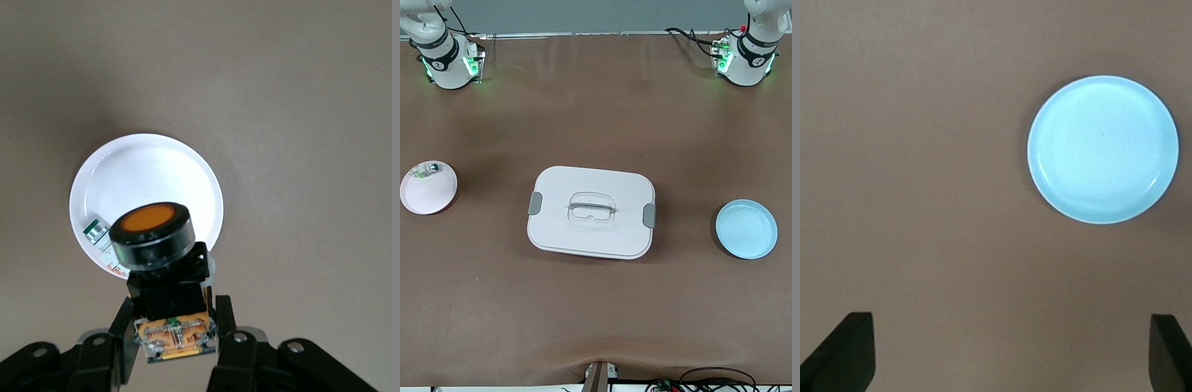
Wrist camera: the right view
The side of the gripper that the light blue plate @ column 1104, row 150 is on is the right.
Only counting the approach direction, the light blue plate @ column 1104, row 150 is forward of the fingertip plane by 43.4 centimeters.
